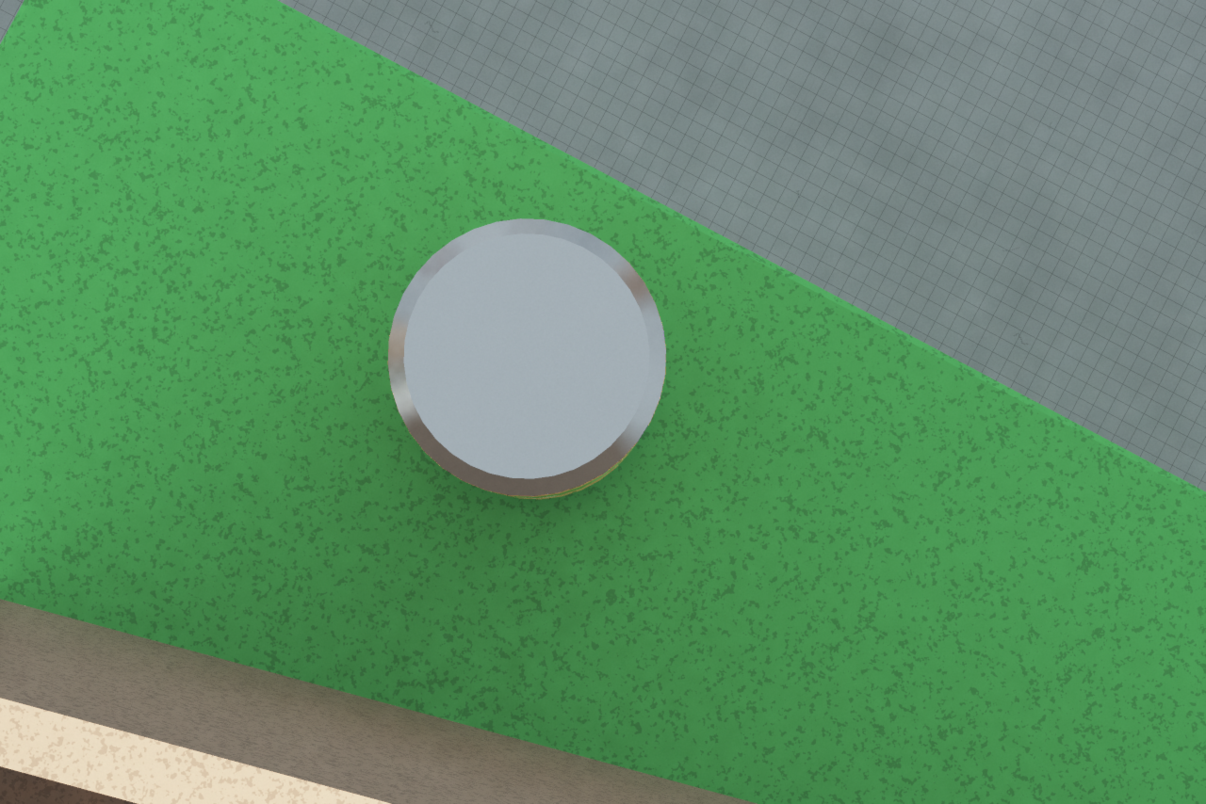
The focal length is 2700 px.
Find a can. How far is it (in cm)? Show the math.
Location: (527, 358)
Edges: (398, 306), (655, 408)
Size in the image = sqrt((655 - 398)**2 + (408 - 306)**2) = 277 px
True size ~ 6.5 cm
Depth = focal length * true size / size in the image = 2700 * 6.5 / 277 = 63.4 cm
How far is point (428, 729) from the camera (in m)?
0.71
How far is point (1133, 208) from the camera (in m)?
1.41
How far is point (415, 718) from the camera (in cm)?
73.1
